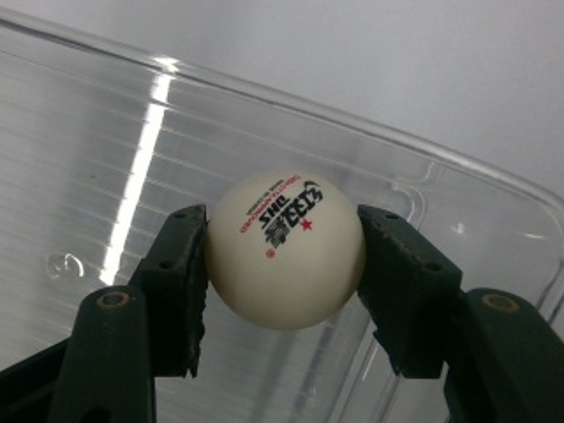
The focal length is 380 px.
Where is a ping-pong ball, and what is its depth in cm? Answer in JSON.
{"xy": [286, 242], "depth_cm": 6.9}
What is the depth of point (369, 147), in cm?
14.5
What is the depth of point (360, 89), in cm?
14.2
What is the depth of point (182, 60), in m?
0.148
